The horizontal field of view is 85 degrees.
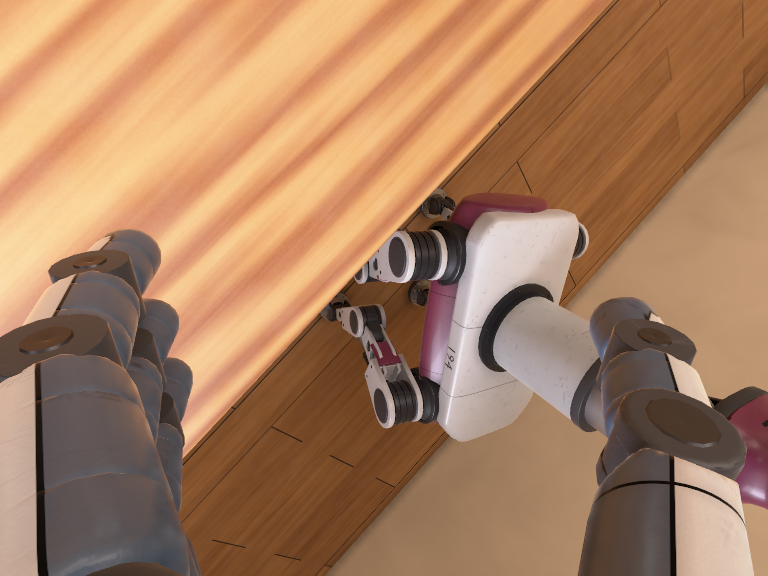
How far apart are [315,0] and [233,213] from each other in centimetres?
16.5

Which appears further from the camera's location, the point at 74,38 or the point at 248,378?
the point at 248,378

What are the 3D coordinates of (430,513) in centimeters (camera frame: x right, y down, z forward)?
(19.1, 92.7, 171.5)

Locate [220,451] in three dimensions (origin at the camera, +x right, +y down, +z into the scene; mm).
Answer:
(-506, 506, 1292)

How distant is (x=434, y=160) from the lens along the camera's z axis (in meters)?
0.399

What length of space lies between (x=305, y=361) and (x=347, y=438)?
1.366 feet

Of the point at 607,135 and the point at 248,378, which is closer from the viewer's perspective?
the point at 248,378

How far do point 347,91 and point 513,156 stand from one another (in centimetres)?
119.5

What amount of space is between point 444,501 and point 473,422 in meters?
0.998

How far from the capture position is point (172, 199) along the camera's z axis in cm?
30.3

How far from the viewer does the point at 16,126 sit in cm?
24.8

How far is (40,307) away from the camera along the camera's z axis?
8.0cm

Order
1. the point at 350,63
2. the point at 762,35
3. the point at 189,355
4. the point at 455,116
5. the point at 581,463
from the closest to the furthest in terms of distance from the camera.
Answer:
1. the point at 350,63
2. the point at 189,355
3. the point at 455,116
4. the point at 581,463
5. the point at 762,35

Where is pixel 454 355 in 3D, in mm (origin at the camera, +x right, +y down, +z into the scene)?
(138, 132, 815)

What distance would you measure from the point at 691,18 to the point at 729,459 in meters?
2.106

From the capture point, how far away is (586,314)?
5.995 ft

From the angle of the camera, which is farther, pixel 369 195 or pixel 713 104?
pixel 713 104

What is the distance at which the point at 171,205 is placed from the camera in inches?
12.00

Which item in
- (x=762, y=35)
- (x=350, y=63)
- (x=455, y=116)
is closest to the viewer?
(x=350, y=63)

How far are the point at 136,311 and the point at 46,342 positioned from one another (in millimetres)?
26

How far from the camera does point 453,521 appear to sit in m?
1.646

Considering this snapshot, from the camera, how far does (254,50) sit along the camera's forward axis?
292 millimetres

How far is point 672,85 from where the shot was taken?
165.5 centimetres
